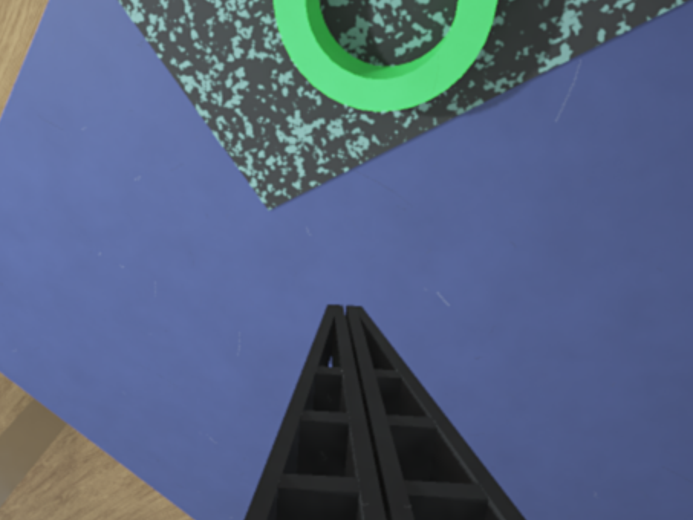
Pixel 393,214 is at a depth of 0.371 metres.
Between pixel 684,519 and pixel 191,2, the lens is nearest to pixel 191,2.
The estimated depth of pixel 334,37 from the camera is 0.313 metres.
The real-world distance between pixel 334,37 and pixel 393,214 is approximately 0.118 metres.
The direct distance between pixel 684,519 and pixel 588,92 works out to 0.358 metres.
When pixel 588,92 and pixel 464,430 are compared by distance to the camera, the closer is pixel 588,92.
